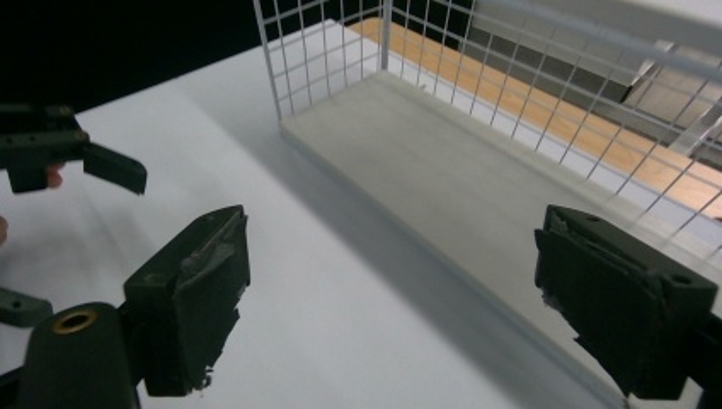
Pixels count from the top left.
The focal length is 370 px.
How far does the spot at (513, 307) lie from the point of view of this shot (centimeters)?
25.0 cm
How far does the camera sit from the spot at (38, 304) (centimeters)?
17.5 cm
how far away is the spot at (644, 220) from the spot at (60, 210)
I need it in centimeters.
49.8 cm
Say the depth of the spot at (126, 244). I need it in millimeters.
304 mm
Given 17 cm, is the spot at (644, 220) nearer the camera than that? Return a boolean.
false
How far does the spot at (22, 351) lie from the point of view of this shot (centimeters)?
25.0 cm
